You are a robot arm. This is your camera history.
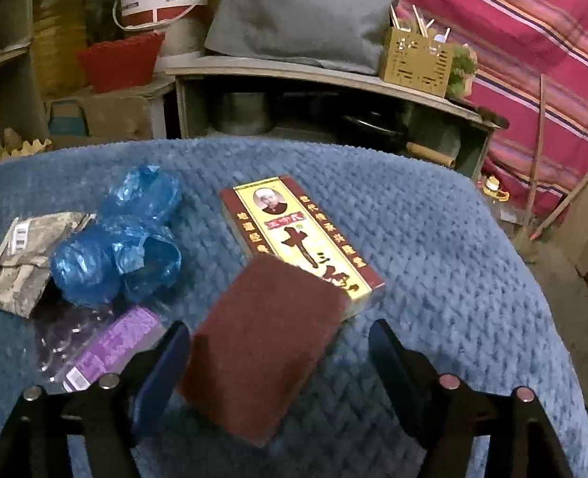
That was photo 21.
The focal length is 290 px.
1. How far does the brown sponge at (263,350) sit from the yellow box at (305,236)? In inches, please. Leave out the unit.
3.4
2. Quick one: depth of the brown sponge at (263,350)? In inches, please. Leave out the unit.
4.4
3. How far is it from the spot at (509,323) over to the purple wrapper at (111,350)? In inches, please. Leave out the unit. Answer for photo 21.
9.8
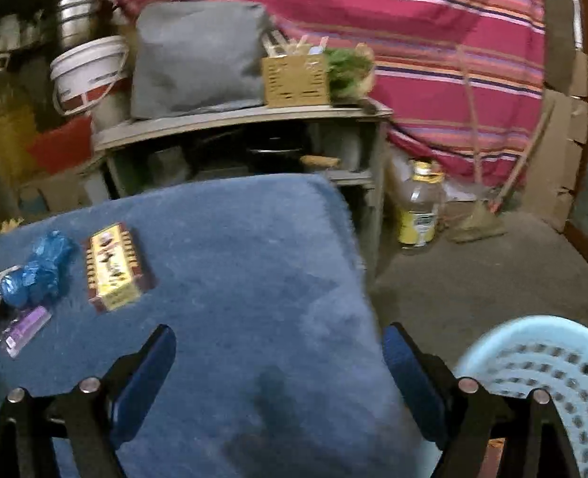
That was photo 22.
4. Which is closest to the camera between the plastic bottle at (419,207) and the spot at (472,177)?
plastic bottle at (419,207)
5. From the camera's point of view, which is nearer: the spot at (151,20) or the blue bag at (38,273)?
blue bag at (38,273)
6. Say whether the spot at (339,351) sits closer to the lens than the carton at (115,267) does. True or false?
true
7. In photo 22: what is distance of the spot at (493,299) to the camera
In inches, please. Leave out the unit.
31.9
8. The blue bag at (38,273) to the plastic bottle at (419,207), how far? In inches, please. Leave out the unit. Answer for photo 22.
40.7
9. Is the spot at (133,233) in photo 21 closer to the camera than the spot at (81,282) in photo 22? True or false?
true
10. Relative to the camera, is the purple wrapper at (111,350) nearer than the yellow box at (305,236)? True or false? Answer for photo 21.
true
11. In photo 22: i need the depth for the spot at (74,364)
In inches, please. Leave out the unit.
6.8
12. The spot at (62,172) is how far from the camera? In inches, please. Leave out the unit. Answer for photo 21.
9.3
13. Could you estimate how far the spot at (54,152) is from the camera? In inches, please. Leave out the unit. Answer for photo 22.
23.0
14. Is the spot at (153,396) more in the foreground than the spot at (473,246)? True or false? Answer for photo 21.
true
